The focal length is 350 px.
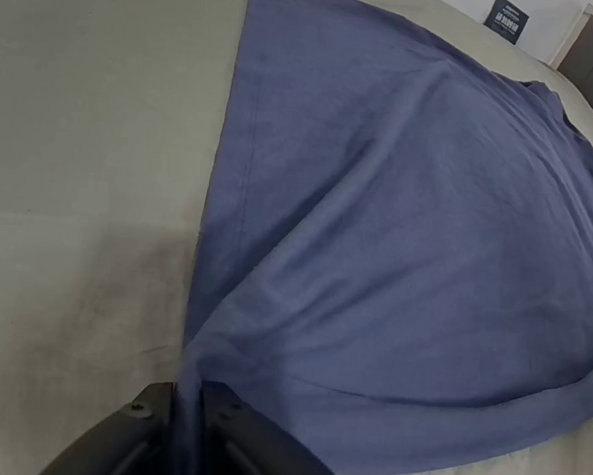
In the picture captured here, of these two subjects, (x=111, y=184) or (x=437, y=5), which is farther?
(x=437, y=5)

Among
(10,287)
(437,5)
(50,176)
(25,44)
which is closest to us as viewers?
(10,287)

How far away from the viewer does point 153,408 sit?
0.083 meters

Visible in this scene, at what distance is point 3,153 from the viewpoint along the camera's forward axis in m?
0.145

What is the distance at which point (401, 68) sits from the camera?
349mm

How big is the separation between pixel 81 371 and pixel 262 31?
1.038 feet

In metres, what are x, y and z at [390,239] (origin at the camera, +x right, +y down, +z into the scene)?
(0.056, 0.002, 0.209)

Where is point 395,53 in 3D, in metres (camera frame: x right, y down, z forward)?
(0.125, -0.204, 0.368)

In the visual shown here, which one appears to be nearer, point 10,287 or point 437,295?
point 10,287

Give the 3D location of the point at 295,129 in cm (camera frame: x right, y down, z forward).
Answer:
(0.2, -7.3, 23.4)

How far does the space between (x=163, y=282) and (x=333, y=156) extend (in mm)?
138

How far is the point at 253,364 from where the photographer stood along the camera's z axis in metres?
0.139

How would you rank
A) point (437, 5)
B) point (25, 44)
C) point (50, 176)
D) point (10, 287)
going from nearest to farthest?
point (10, 287)
point (50, 176)
point (25, 44)
point (437, 5)

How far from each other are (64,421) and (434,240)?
0.743 feet

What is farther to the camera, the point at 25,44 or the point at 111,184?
the point at 25,44

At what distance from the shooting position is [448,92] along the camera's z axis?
35.7 centimetres

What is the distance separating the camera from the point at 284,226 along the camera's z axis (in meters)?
0.184

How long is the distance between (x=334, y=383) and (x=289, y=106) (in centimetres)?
18.4

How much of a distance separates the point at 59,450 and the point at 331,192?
0.186 metres

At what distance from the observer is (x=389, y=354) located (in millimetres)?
171

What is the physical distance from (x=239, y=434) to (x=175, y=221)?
0.386ft

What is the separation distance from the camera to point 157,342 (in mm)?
135

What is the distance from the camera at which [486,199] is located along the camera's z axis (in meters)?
0.283
